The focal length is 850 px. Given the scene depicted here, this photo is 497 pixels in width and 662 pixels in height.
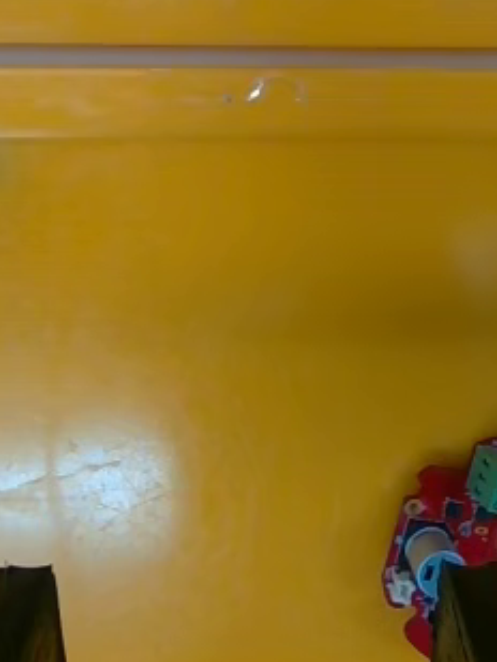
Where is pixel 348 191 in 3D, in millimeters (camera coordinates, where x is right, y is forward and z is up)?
(29, 240, 40)

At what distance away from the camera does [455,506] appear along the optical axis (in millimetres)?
285

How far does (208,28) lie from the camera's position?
15.5cm

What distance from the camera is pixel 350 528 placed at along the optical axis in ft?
0.975

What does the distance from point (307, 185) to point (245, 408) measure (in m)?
0.076

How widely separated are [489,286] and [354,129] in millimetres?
108

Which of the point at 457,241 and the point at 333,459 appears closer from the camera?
the point at 457,241

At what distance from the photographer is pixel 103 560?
297 millimetres

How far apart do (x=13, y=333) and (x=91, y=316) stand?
0.077 feet

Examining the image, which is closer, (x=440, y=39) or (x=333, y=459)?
(x=440, y=39)

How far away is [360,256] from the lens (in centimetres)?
25.0

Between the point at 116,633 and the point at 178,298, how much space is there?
130 mm

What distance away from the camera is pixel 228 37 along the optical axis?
0.512 feet

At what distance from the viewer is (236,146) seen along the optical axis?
23.2cm

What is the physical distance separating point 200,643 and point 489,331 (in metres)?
0.152

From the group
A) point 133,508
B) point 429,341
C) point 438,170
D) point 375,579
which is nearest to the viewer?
point 438,170

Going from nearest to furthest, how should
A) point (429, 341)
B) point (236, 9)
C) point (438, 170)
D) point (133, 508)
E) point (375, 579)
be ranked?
point (236, 9), point (438, 170), point (429, 341), point (133, 508), point (375, 579)

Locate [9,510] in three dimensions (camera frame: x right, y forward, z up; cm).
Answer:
(-7.7, 28.5, -5.7)

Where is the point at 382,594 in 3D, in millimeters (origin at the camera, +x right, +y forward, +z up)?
(47, 312, -91)

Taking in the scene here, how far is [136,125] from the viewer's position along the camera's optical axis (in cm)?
16.4

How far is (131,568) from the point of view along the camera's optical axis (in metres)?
0.299

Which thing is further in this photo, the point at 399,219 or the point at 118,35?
the point at 399,219

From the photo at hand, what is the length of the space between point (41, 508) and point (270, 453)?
0.077 metres
